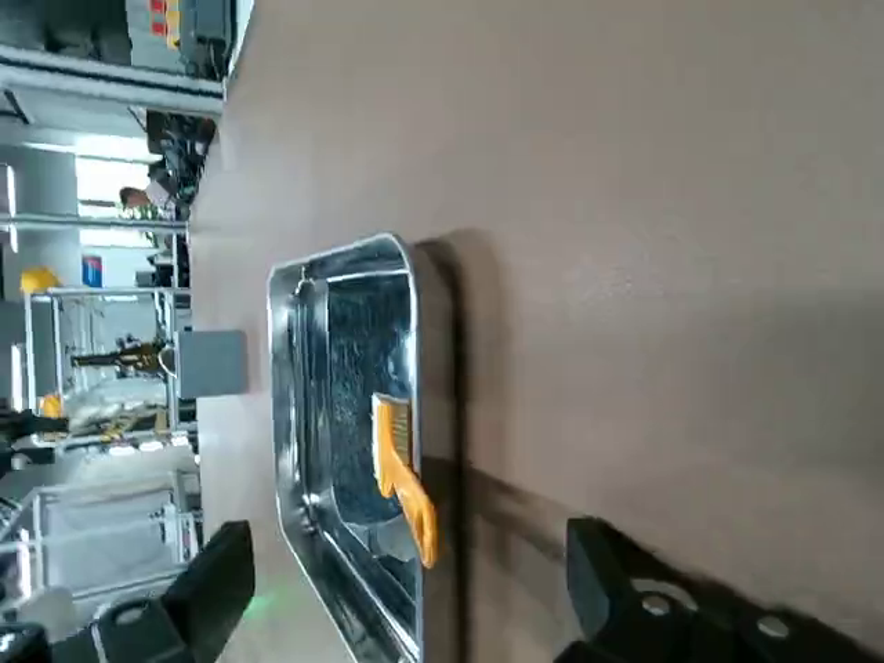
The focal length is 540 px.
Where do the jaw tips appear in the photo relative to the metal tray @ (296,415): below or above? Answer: below
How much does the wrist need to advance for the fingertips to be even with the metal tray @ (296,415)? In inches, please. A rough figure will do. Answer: 10 in
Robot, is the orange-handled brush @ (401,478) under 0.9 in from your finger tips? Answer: no
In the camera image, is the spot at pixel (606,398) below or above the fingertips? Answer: above
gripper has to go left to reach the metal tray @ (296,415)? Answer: yes
